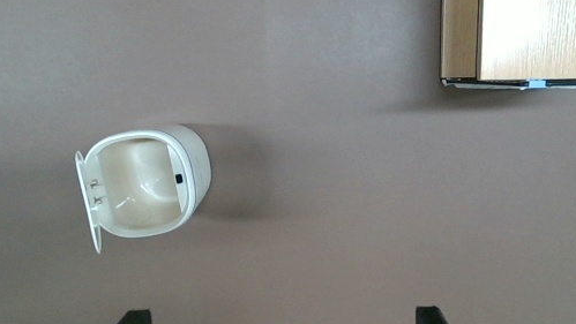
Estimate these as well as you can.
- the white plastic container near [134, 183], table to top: 151 millimeters
